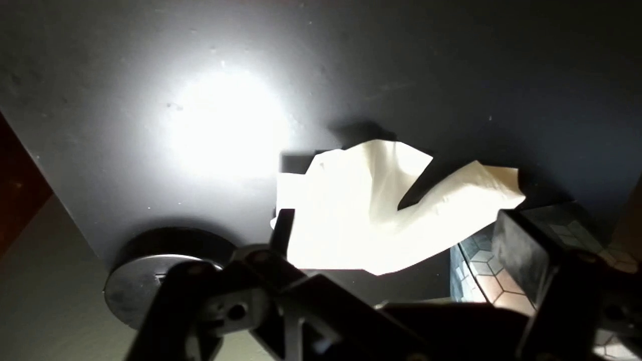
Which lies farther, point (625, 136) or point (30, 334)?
point (30, 334)

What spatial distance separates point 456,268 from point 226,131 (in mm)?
235

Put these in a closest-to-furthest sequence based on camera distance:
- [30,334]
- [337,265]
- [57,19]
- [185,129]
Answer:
[57,19], [185,129], [337,265], [30,334]

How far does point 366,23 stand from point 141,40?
0.449ft

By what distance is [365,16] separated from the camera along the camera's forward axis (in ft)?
0.73

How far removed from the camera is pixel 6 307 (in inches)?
24.28

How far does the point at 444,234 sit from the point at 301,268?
135 millimetres

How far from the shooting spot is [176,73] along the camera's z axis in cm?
23.5

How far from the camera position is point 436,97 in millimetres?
259

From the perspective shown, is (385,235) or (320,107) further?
(385,235)

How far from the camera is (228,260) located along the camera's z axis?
31.1cm

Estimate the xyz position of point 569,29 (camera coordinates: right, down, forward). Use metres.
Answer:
(0.159, -0.098, 0.238)

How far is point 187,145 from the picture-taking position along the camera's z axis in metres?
0.27

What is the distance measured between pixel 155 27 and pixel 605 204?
38.7 centimetres

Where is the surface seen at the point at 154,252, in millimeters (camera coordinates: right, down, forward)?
(-132, 55, 288)

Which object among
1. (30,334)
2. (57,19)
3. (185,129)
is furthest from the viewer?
(30,334)

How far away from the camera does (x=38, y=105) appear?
240 millimetres

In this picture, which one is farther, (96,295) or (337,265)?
(96,295)

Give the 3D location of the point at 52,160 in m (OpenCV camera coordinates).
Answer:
(-0.194, -0.015, 0.264)

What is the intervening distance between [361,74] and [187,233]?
0.19 meters

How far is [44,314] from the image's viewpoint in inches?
23.91

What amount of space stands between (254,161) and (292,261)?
112 mm

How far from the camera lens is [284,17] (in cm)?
22.0
